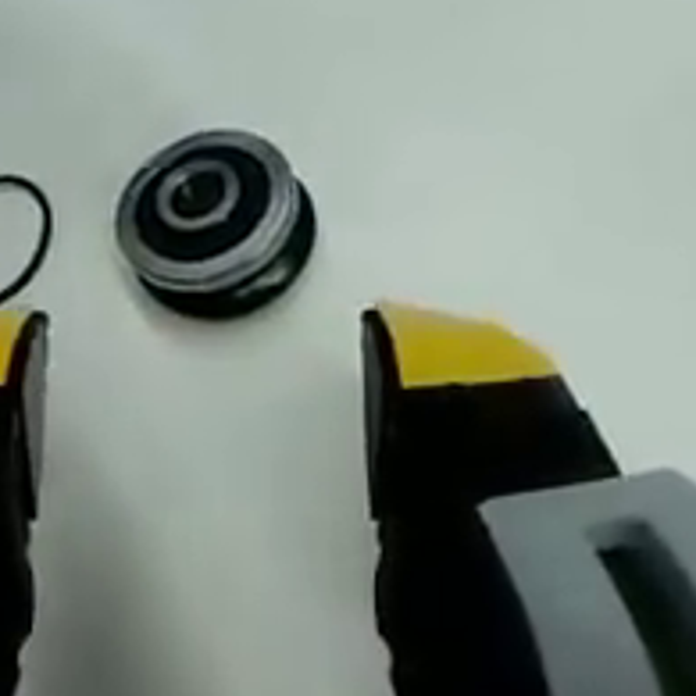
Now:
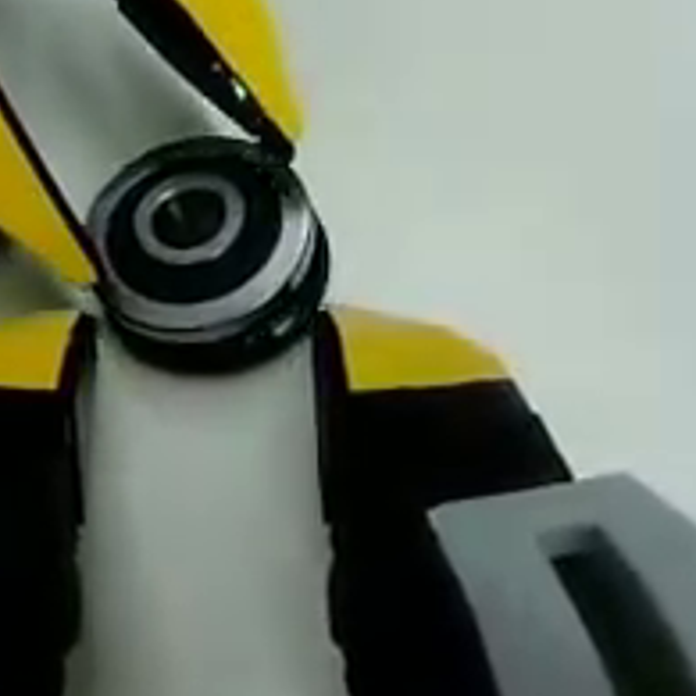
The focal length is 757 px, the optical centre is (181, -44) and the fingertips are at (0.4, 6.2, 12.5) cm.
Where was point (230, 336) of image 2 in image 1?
[231, 285]
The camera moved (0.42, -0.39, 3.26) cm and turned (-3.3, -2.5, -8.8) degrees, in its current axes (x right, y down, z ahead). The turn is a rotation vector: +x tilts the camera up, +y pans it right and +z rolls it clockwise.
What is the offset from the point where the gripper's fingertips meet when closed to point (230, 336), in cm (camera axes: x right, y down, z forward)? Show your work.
Match in image 1: (231, 285)
Lens distortion: too large to triangulate
Depth ≈ 11.1 cm
Right of the camera ≈ 0.8 cm
Down from the camera ≈ 6.1 cm
Offset = (right, down, depth) - fingertips = (0.8, 6.1, 11.1) - (0.4, 6.2, 12.5) = (0.4, -0.1, -1.4) cm
Would closing now pinch that exact spot? yes
